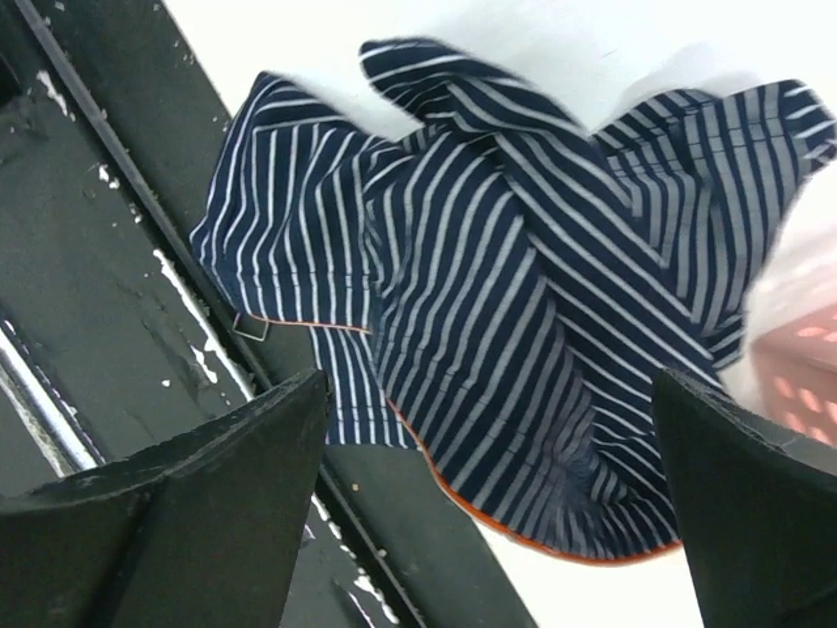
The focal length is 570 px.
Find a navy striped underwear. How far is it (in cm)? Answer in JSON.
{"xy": [517, 249], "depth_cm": 16.0}
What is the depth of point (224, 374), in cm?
20.8
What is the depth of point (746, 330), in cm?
22.1
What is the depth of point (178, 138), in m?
0.202
